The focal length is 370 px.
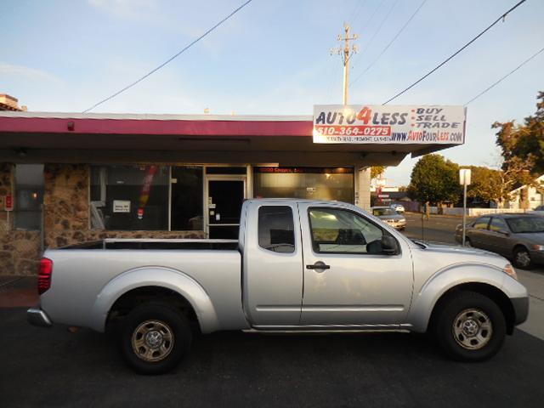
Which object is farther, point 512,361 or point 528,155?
point 528,155

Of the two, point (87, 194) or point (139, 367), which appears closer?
point (139, 367)

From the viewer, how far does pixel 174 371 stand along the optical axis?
156 inches

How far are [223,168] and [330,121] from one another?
3610mm

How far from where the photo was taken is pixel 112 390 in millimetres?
3594

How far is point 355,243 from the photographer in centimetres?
439

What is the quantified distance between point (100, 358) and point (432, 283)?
3.86m

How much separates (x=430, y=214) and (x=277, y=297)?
51.6 m

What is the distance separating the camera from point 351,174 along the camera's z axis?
10.2 meters

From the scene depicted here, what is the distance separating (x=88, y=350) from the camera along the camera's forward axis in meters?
4.58

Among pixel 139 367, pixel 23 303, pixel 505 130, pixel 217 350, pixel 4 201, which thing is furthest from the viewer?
pixel 505 130

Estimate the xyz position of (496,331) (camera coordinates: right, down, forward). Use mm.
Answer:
(2501, 1423, 4164)

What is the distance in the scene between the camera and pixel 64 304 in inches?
151

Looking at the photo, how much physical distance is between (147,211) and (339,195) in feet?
16.5

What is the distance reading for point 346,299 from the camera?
402cm

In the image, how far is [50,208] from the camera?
29.1ft

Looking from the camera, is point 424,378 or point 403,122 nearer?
point 424,378

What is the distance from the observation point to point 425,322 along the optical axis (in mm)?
4121

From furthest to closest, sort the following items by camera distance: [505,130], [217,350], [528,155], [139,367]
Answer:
1. [505,130]
2. [528,155]
3. [217,350]
4. [139,367]

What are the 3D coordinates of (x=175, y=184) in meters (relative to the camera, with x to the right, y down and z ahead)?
(-2.42, -0.50, 9.40)

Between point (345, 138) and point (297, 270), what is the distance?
12.3 feet

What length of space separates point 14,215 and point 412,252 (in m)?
9.13

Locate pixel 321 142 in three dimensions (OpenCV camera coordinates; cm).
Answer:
(93, -115, 698)
